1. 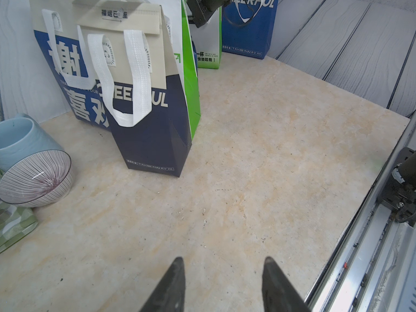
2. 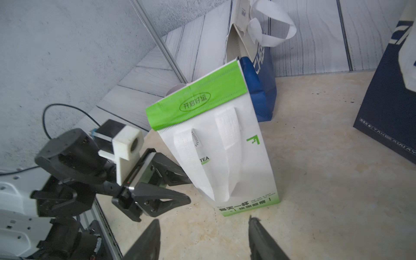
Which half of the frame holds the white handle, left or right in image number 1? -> left
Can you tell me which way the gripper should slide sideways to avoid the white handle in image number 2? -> left
